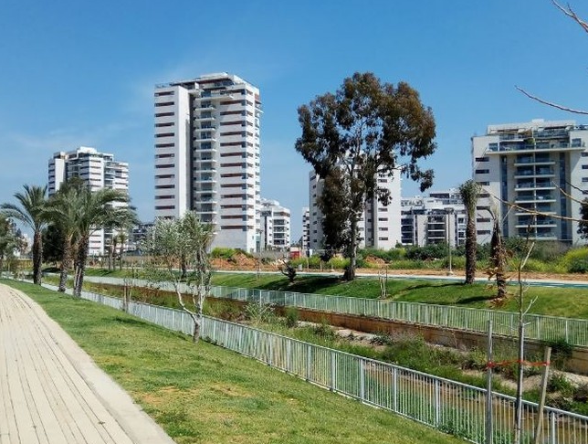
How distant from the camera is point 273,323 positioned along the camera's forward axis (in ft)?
80.7

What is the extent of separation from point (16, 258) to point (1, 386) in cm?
7455

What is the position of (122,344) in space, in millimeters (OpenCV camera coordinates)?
(-3801, 2727, 13976)

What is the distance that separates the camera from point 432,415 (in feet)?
35.5

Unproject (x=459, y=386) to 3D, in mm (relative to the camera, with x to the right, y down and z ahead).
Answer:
(2684, 2678, 10431)

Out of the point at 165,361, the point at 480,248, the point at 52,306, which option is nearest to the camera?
the point at 165,361

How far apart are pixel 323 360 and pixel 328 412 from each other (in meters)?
4.40

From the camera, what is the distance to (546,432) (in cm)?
965

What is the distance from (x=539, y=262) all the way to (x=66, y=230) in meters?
30.9

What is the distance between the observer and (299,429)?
24.4ft

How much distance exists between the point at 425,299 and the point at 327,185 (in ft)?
36.4

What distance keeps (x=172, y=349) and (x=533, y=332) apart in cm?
1148

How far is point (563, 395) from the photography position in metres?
15.7

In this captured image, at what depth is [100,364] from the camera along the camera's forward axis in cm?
1130

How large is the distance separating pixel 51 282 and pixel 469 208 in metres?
38.8

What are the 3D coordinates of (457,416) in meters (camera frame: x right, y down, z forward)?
(2.62, 3.11, 10.28)

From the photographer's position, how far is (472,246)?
31.1 m

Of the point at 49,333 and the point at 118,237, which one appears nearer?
the point at 49,333

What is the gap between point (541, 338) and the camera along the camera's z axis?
19249 mm

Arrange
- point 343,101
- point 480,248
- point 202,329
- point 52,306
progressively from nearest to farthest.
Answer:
1. point 202,329
2. point 52,306
3. point 343,101
4. point 480,248

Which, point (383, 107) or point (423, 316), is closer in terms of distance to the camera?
point (423, 316)

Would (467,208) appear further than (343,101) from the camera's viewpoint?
No

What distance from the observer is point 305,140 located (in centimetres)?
3867
